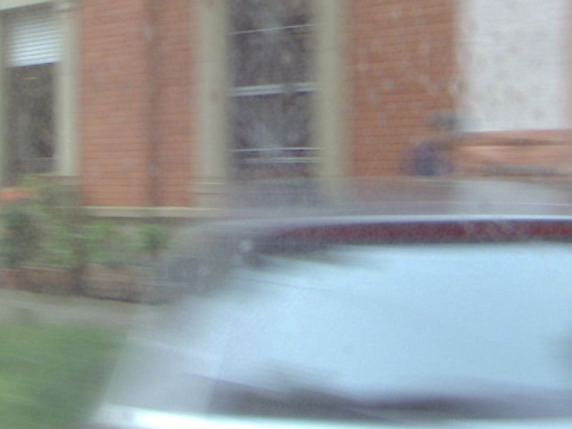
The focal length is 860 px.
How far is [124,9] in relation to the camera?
9611mm

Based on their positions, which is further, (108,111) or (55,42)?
(55,42)

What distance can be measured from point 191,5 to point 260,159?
5.91ft

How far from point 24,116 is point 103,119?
1951 mm

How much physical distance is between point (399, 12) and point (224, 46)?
1.99 m

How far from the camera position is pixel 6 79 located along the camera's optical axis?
426 inches

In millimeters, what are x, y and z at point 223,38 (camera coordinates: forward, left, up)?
(9097, 682, 1814)

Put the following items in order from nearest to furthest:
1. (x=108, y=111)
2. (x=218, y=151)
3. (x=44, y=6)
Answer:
(x=218, y=151), (x=108, y=111), (x=44, y=6)

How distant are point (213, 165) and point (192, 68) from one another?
1.05m

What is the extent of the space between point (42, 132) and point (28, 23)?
1272 centimetres

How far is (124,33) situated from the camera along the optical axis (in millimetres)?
9600

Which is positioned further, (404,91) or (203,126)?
(203,126)

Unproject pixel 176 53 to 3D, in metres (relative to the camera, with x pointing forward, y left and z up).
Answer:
(9.42, 1.22, 1.73)

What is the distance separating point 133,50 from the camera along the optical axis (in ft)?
31.3

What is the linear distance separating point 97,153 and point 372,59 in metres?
3.51

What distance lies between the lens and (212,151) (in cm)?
917

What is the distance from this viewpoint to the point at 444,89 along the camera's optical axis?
793cm

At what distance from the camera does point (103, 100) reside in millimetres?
9802

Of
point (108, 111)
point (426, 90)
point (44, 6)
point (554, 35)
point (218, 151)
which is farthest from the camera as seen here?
point (44, 6)

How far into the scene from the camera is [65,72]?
1005cm

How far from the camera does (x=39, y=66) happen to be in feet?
36.4

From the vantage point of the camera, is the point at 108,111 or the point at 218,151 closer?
the point at 218,151

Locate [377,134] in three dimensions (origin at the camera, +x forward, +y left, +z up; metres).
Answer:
(8.27, -0.85, 0.74)
